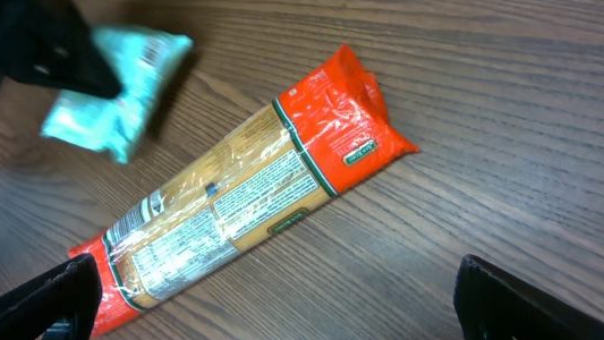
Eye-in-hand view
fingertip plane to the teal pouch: 22 cm
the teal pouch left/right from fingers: left by 15 cm
